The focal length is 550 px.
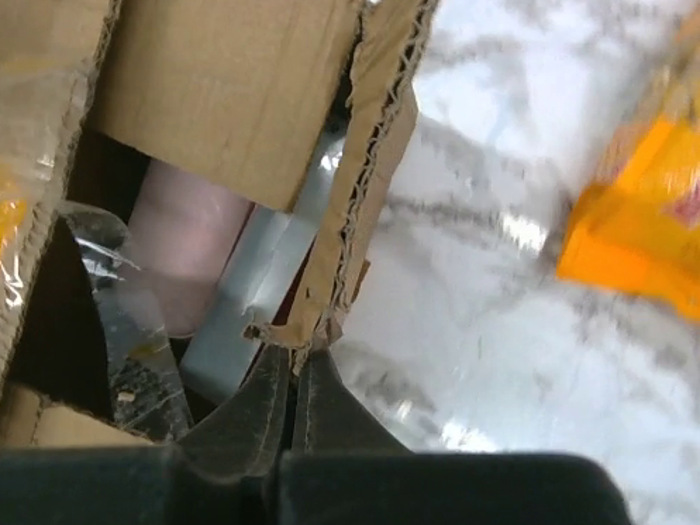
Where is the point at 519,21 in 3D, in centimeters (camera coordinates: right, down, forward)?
(9.9, -14.1, 33.2)

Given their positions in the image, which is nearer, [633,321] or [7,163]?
[7,163]

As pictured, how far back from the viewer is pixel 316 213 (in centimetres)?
21.0

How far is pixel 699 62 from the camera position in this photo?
253mm

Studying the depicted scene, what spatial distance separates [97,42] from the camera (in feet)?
0.621

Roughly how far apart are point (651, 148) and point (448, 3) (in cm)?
15.5

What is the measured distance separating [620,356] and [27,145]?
320 millimetres

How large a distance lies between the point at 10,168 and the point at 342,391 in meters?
0.164

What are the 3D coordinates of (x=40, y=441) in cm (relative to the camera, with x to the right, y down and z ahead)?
(-11.9, 6.9, 20.3)

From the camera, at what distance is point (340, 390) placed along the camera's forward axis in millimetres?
106

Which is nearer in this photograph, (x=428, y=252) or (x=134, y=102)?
(x=134, y=102)

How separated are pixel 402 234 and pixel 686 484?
0.723 feet

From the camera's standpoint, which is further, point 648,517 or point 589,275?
point 648,517

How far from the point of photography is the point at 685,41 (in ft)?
0.910

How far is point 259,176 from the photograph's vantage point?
0.194 metres

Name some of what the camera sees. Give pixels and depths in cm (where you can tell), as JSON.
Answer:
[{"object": "silvery packet", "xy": [257, 304]}, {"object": "orange packet", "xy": [686, 220], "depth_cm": 25.5}]

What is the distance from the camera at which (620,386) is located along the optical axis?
0.328 meters

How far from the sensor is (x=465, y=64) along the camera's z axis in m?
0.339
